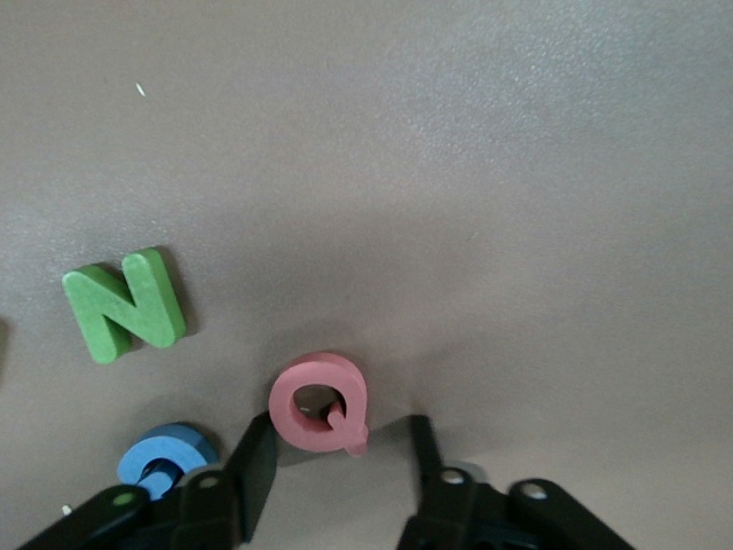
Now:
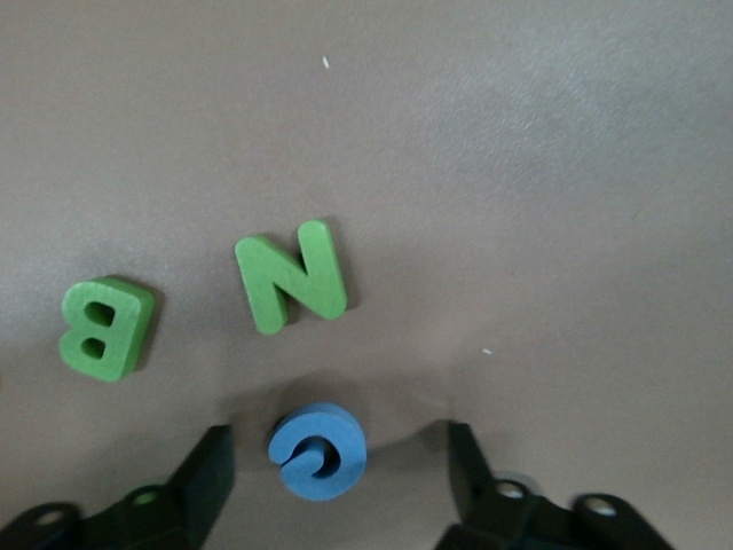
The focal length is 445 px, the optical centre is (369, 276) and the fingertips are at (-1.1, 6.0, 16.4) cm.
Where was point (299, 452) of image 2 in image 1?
[149, 472]
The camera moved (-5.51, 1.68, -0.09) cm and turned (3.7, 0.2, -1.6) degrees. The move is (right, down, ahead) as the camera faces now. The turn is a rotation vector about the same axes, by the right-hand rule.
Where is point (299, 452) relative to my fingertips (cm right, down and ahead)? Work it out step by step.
Same point in image 1: (149, 472)
Lens distortion: small
With the camera's turn undone = (149, 472) rotated by (-3.7, -0.2, 1.6) degrees = (134, 501)
Parallax in x = 134 − 299 = -165 px
Pixels from centre = 134 − 369 = -235 px
Depth = (focal length × move right − pixels from centre × move ahead) / parallax = (445 × (-5.51) − (-235) × (-0.09)) / (-165) = (-2451.95 − 21.15) / (-165) = -2473.1 / (-165) = 15.0 cm
Right of the camera = (x − centre x) × depth / focal length = (299 − 369) × 15.0 / 445 = -2.4 cm
Down from the camera = (y − centre y) × depth / focal length = (452 − 276) × 15.0 / 445 = 5.9 cm
Offset = (right, down, depth) − fingertips = (-2.4, 5.9, 15.0) − (-1.1, 6.0, 16.4) = (-1.3, -0.1, -1.4) cm
If I closed now, would that point be between the fingertips? yes
